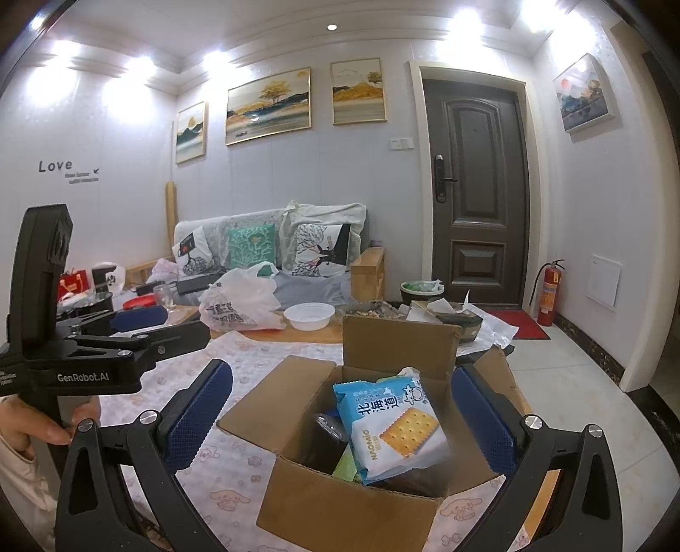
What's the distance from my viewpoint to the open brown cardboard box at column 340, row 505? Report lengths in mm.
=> Around 144 millimeters
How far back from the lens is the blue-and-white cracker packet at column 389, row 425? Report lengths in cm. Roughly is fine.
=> Around 18 centimeters
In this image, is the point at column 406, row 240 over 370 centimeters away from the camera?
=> No
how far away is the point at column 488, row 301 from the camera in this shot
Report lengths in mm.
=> Around 2041 millimeters
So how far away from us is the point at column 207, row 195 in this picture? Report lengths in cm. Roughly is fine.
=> Around 206 centimeters
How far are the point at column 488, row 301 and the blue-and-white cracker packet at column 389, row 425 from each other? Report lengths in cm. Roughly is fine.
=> Around 226 centimeters
